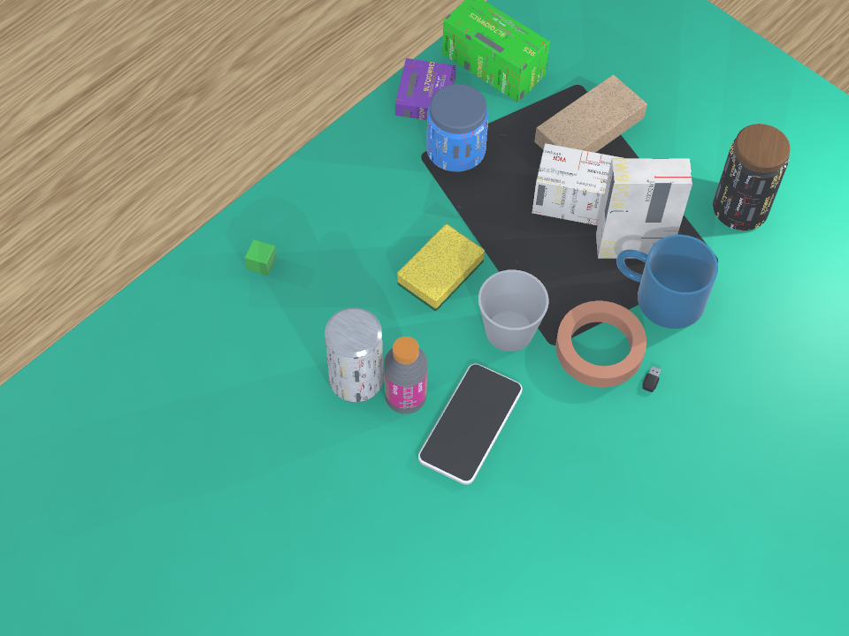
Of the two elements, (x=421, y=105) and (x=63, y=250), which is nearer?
(x=421, y=105)

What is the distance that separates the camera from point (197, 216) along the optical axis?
2.882 metres

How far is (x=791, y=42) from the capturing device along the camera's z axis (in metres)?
3.129

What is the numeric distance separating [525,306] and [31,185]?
1.463 meters

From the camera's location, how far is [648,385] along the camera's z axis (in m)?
1.767

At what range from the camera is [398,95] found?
196.5 cm

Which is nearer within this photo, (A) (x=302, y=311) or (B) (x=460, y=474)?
(B) (x=460, y=474)

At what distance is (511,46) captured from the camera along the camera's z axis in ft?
6.411

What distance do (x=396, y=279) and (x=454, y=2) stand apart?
1478 millimetres

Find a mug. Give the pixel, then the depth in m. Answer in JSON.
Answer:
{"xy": [676, 273], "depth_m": 1.853}

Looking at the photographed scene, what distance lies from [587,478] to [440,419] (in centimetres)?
18.8

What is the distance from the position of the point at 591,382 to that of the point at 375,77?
1.460m

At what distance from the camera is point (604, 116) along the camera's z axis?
1943mm

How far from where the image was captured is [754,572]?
1657 millimetres

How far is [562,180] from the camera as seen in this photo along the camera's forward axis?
6.037ft

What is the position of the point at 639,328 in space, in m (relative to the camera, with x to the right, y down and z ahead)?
(0.266, 0.013, 1.788)

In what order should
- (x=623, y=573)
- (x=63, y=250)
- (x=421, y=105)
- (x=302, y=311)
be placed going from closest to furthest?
(x=623, y=573), (x=302, y=311), (x=421, y=105), (x=63, y=250)

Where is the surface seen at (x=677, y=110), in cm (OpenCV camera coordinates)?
(34.9, -28.5, 199.3)
